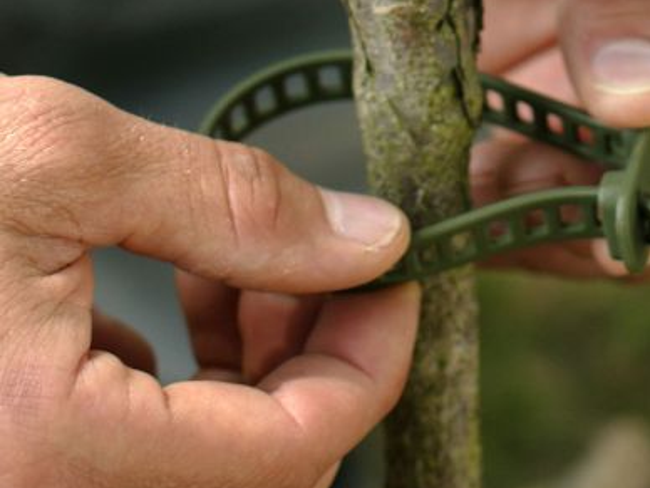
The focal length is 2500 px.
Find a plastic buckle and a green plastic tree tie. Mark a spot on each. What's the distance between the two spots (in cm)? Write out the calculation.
Plastic buckle: at (644, 210), depth ≈ 45.6 cm
Green plastic tree tie: at (588, 140), depth ≈ 49.9 cm
Difference in the image plane ≈ 1.5 cm
Depth difference = 49.9 - 45.6 = 4.3 cm
Total distance = sqrt(difference in the image plane^2 + depth difference^2) = sqrt(1.5^2 + 4.3^2) = 4.6 cm
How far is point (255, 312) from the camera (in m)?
0.50
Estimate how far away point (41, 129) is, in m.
0.44
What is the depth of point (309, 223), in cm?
45.7
